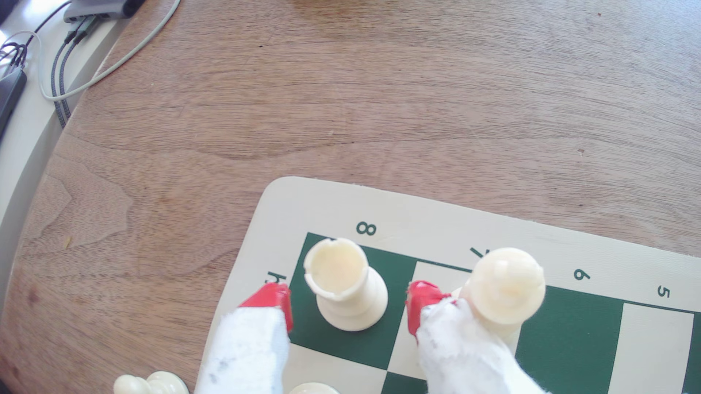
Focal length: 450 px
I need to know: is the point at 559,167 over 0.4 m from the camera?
No.
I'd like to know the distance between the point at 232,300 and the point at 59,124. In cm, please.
19.1
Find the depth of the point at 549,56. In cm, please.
17.6
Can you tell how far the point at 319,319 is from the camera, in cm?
13.7
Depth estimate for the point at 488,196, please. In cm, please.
15.0
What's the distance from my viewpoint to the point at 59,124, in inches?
8.6
